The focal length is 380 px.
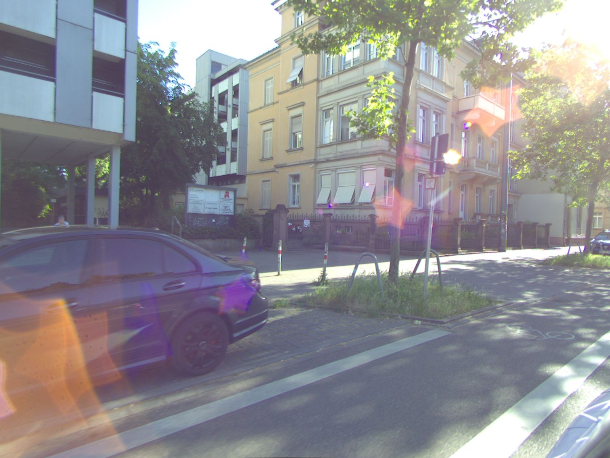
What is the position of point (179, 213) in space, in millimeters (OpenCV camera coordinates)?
(-5472, -639, 16223)

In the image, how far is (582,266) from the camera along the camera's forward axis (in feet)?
50.1

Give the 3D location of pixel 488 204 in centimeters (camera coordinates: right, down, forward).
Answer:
(1483, -190, 3140)

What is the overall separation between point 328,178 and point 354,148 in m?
2.75

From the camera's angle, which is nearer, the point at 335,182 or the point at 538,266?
the point at 538,266

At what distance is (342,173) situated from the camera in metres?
23.4

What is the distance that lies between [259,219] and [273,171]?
39.0 feet

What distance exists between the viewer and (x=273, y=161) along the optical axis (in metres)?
29.7

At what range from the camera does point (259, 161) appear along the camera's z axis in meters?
31.1

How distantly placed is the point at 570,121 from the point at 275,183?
18917mm

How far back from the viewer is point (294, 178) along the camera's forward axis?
26.9m

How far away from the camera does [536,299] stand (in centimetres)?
849

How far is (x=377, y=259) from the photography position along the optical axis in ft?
22.7

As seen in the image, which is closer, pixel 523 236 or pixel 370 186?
pixel 370 186

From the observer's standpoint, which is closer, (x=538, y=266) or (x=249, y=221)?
(x=538, y=266)

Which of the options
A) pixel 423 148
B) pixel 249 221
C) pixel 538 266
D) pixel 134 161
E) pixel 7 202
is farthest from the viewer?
pixel 7 202

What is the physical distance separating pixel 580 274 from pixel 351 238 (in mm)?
11292

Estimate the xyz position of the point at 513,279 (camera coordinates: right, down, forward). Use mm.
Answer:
(5988, 1390, 11211)

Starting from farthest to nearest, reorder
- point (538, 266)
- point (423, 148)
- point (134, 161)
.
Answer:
1. point (423, 148)
2. point (134, 161)
3. point (538, 266)

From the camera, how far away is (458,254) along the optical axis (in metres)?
18.2

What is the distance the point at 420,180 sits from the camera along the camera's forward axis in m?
23.5

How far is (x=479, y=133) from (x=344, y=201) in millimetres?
14120

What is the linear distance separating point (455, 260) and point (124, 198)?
74.3ft
